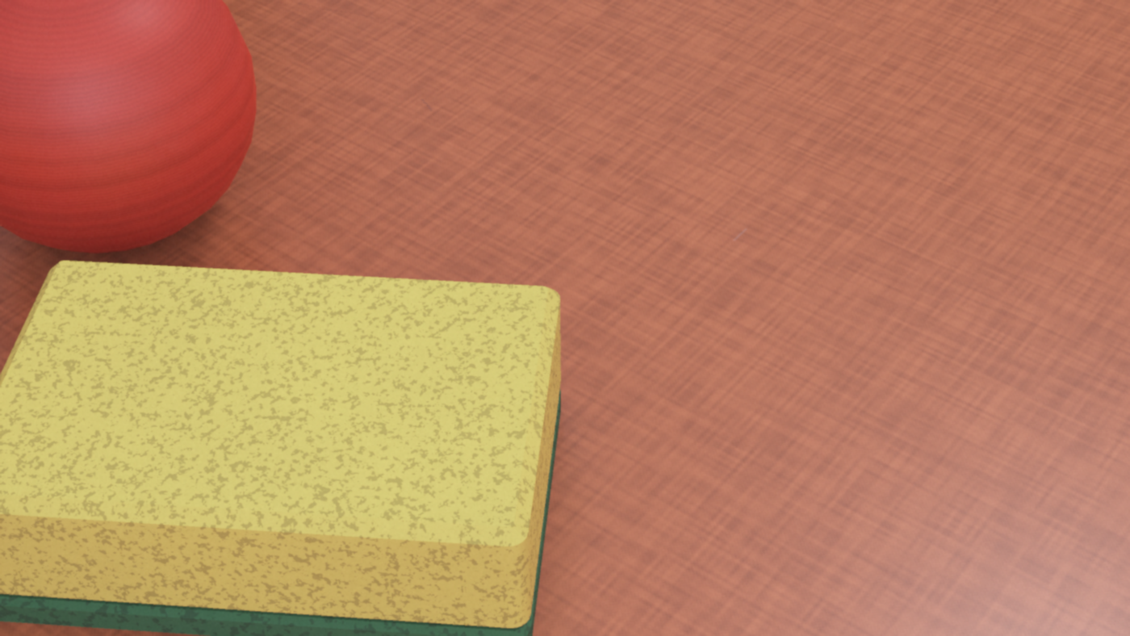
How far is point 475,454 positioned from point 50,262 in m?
0.120

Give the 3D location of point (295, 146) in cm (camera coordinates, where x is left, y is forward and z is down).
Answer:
(5.7, 36.3, -3.6)

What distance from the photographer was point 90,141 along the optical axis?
301 mm

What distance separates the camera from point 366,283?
28.7 cm

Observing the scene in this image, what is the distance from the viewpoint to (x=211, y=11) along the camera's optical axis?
0.318m

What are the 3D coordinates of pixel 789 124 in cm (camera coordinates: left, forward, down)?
(-4.8, 36.8, -4.1)

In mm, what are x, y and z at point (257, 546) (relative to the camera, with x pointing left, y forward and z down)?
(45, 252, 33)

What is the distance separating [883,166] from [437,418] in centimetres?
13.4

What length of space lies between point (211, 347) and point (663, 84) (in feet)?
0.463

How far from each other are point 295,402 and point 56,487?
0.037m

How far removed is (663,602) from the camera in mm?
273

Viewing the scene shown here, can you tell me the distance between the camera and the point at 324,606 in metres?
0.260

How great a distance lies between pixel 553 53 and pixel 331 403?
0.146 meters

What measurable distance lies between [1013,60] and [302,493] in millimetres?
209

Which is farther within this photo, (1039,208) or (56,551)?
(1039,208)

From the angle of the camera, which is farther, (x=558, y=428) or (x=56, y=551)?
(x=558, y=428)

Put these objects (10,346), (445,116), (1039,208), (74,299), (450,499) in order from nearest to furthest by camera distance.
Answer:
(450,499), (74,299), (10,346), (1039,208), (445,116)

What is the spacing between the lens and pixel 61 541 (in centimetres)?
25.5

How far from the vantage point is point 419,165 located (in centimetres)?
35.8

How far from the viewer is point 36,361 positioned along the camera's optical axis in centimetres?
27.3

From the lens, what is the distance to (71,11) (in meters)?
0.302

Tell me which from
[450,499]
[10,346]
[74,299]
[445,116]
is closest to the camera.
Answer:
[450,499]
